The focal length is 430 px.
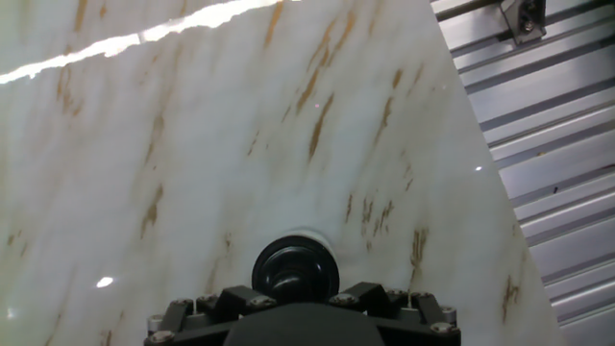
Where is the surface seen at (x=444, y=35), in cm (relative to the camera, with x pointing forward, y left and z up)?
(44.2, -13.6, 13.6)

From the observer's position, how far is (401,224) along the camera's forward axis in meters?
0.43

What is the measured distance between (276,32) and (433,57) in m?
0.16

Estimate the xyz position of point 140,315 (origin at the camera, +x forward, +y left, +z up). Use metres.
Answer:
(0.426, 0.166, -0.143)

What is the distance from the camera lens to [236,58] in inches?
17.49

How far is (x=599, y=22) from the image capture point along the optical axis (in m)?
0.44

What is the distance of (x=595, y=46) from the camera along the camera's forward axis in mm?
437

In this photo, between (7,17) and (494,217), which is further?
(7,17)

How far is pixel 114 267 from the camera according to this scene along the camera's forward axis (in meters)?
0.43

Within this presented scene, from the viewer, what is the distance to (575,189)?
427mm

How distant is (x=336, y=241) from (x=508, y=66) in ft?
0.81

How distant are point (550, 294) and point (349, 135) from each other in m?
0.25

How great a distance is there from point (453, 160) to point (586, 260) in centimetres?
15.9

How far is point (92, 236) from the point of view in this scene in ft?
1.43

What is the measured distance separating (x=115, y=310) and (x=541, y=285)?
0.41m

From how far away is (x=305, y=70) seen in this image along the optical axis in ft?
1.45

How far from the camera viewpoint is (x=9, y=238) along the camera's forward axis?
437 millimetres

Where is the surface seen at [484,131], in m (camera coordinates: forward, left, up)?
(0.434, -0.174, 0.038)

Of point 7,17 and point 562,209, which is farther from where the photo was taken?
point 7,17

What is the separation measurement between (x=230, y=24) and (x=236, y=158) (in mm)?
138
